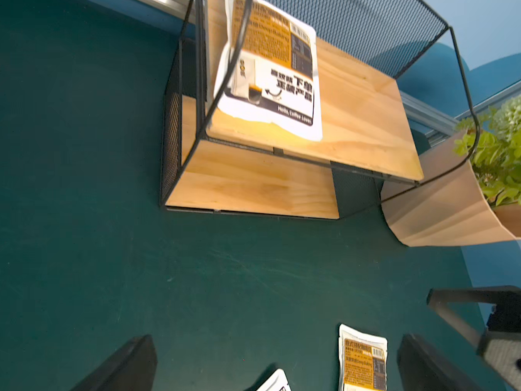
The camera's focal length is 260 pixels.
**The tan flower pot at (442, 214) — left of the gripper or not?**
Nope

**How far is it, along the gripper's heading, from the fingertips to the tan flower pot, in millimetres? Digits only.**
292

